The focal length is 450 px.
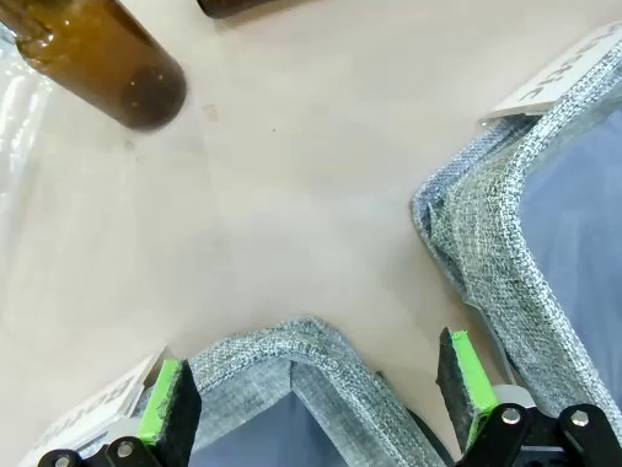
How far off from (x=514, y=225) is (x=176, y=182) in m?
0.204

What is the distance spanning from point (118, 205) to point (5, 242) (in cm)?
10.7

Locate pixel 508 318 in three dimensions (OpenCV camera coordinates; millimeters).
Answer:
(75, 32, 157)

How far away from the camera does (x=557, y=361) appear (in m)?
0.134

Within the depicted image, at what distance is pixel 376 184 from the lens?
0.825 feet

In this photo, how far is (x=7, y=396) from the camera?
10.46 inches

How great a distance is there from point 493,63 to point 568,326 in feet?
0.621

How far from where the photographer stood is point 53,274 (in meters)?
0.270

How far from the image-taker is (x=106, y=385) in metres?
0.257

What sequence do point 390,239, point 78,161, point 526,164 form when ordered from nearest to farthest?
1. point 526,164
2. point 390,239
3. point 78,161

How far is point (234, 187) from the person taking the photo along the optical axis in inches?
10.28

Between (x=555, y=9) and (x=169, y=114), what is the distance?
0.272 m

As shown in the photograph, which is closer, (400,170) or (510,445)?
(510,445)

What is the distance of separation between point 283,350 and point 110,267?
0.493 feet

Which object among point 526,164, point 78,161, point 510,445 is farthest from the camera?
point 78,161

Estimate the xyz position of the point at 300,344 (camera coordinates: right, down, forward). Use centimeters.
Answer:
(-0.4, 4.5, 17.6)

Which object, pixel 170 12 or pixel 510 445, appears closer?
pixel 510 445

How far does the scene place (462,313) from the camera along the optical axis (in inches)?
9.36

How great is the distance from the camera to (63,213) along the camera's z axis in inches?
10.80

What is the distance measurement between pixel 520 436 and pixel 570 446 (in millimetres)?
13

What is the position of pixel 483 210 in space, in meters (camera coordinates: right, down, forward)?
(0.059, -0.008, 0.144)

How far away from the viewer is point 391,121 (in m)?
0.254

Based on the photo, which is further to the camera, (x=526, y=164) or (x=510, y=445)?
(x=526, y=164)
